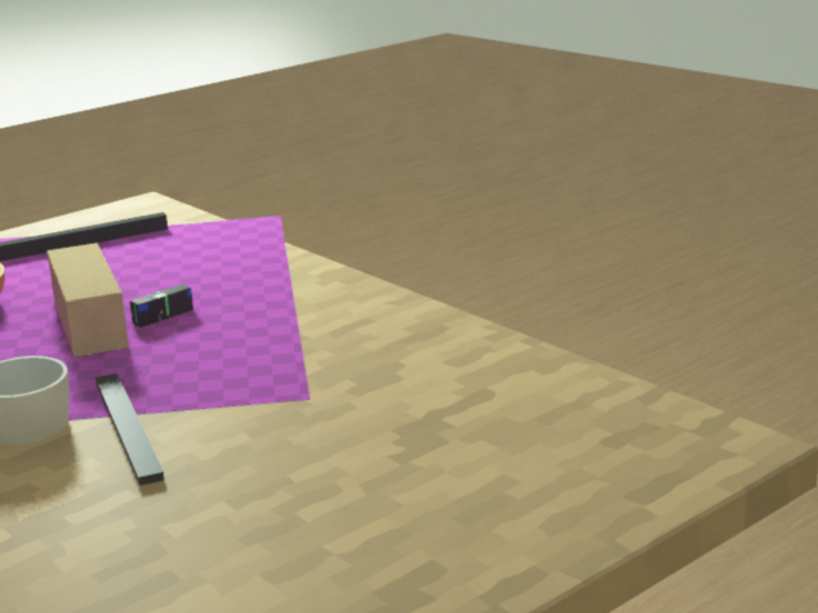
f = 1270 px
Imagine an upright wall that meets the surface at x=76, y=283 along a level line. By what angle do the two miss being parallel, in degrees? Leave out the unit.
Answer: 90
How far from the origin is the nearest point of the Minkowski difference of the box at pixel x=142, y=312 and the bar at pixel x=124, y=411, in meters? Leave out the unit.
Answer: 0.096
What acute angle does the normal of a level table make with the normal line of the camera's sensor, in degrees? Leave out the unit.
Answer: 68
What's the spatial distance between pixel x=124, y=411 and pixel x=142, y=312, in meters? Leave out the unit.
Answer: 0.160
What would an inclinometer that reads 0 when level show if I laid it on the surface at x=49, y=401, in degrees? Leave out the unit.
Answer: 86
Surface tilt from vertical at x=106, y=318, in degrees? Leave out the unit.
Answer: 0
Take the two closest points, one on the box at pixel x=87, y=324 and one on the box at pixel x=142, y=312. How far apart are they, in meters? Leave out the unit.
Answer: 0.011
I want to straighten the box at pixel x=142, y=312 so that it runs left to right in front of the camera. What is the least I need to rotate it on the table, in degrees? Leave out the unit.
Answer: 43
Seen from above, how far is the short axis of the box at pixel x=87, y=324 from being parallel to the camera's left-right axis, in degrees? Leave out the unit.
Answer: 21
